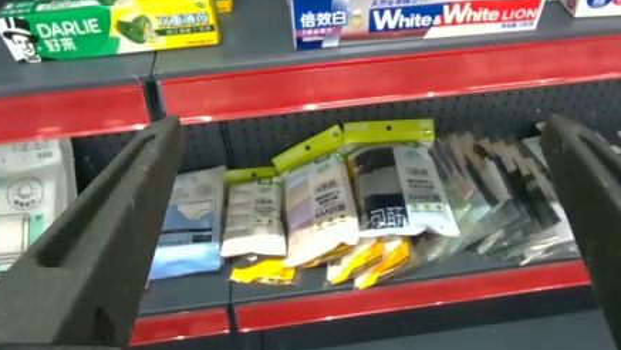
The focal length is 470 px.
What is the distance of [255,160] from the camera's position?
84.5 cm

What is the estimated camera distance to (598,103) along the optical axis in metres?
0.870

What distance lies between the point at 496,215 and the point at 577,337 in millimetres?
461

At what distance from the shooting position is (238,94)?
1.313ft

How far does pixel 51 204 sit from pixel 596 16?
0.737 m

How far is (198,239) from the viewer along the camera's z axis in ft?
2.397

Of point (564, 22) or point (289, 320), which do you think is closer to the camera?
point (564, 22)

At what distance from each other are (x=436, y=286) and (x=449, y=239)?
7.4 centimetres

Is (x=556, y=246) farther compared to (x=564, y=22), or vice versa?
(x=556, y=246)

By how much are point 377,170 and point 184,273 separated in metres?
0.334

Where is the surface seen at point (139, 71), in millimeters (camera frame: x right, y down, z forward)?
(-147, -89, 405)

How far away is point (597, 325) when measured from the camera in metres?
0.983

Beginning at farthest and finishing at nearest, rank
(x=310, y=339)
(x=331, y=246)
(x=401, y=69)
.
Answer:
(x=310, y=339)
(x=331, y=246)
(x=401, y=69)

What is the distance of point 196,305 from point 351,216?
0.855ft

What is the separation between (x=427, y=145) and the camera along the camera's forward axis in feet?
2.553

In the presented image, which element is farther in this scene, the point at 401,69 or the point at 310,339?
the point at 310,339

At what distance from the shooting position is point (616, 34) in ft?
1.357

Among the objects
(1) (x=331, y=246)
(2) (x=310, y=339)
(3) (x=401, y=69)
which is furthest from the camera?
(2) (x=310, y=339)

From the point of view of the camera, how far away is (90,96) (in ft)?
1.297

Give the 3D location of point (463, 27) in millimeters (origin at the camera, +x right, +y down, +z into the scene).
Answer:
(135, -130, 408)

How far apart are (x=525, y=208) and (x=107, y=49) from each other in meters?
0.615

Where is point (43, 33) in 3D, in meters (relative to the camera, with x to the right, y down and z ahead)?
(-0.230, -0.121, 0.403)

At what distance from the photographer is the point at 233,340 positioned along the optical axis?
3.339 feet
